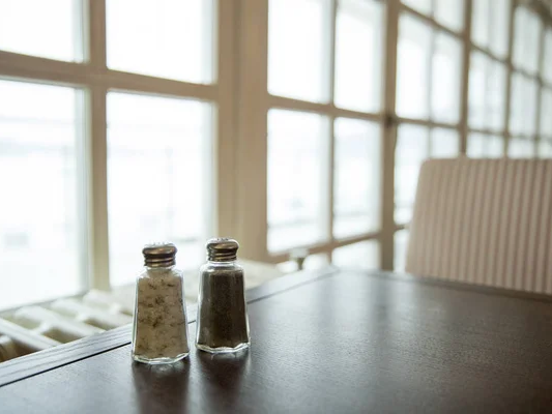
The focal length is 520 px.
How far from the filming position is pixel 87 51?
101cm

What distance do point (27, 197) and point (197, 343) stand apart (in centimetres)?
64

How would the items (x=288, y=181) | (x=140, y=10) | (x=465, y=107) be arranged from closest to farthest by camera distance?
(x=140, y=10) < (x=288, y=181) < (x=465, y=107)

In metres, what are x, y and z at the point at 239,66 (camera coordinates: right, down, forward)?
(-0.09, -0.36, 1.35)

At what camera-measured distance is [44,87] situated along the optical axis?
0.97 m

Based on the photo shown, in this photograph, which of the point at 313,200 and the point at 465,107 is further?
the point at 465,107

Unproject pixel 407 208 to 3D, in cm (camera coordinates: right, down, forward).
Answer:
(62, 1, 244)

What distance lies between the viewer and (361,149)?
2.05 meters

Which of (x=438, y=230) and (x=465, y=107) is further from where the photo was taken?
(x=465, y=107)

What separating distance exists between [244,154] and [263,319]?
0.76 metres

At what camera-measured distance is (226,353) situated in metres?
0.54

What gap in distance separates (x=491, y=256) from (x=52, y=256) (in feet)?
3.34

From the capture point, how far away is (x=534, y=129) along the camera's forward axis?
418 cm

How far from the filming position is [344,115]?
5.90ft

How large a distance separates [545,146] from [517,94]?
98 cm

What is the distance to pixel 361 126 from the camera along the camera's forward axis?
6.50 feet

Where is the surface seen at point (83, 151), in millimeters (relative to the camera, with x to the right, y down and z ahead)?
(-384, -111, 1043)

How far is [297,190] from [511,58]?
2462 millimetres

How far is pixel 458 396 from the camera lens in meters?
0.44

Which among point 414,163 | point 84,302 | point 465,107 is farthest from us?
point 465,107

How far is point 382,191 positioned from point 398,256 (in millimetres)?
419

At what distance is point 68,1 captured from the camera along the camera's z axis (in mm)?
1013

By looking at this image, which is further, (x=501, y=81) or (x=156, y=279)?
(x=501, y=81)
